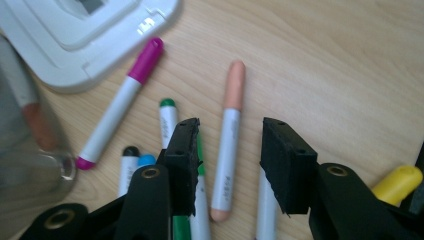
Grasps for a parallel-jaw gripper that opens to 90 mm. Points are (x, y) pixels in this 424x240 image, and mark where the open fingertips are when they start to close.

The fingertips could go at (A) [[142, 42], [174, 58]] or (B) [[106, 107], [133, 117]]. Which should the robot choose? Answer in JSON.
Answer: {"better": "B", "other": "off_balance"}

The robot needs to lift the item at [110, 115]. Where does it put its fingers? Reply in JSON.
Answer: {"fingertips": [[110, 95], [141, 110]]}

